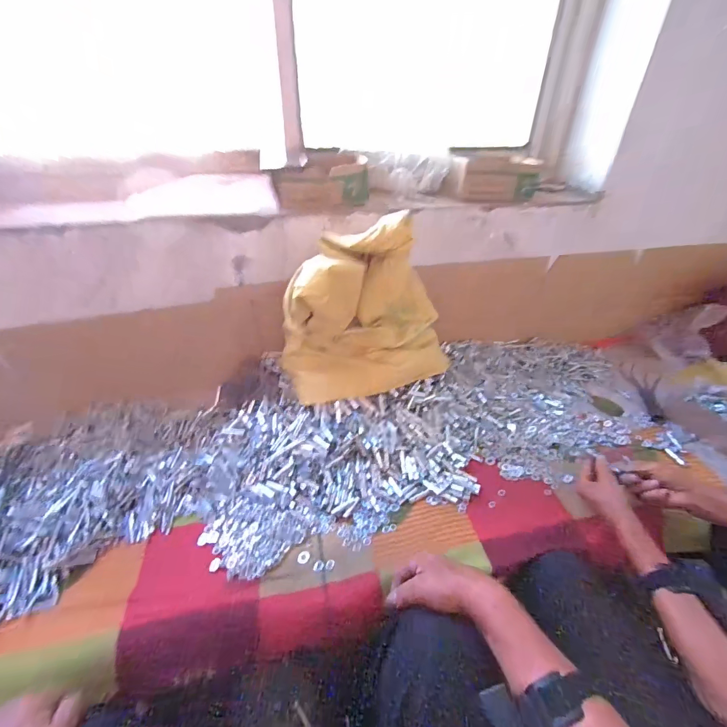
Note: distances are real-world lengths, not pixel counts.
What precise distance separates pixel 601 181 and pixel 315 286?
2.447ft

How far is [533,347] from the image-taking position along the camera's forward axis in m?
1.024

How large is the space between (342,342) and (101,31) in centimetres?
125.5

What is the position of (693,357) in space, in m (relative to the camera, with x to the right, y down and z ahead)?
(0.921, -0.018, 1.043)

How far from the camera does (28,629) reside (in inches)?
19.64

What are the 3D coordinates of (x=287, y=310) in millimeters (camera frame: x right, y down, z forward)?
(-144, -100, 710)

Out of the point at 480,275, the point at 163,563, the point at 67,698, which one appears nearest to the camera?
the point at 67,698

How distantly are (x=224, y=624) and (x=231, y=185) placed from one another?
75.1 centimetres

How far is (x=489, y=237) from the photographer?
0.920m

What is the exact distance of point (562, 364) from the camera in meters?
1.007

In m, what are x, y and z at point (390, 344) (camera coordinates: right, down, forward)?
(0.057, -0.040, 0.786)

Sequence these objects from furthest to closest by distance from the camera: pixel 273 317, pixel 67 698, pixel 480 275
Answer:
pixel 480 275
pixel 273 317
pixel 67 698

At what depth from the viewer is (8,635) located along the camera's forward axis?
490 millimetres

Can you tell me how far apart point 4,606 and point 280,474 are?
0.405m

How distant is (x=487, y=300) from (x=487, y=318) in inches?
2.40

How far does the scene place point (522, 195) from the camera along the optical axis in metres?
0.853

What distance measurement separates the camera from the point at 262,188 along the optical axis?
30.26 inches

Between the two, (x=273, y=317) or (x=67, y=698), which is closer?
(x=67, y=698)

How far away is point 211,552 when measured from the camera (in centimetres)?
59.4

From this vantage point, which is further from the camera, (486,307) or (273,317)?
(486,307)

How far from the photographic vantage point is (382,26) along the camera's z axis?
880 millimetres

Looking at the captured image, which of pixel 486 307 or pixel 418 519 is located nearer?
pixel 418 519

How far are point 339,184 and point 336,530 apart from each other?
63.9 cm
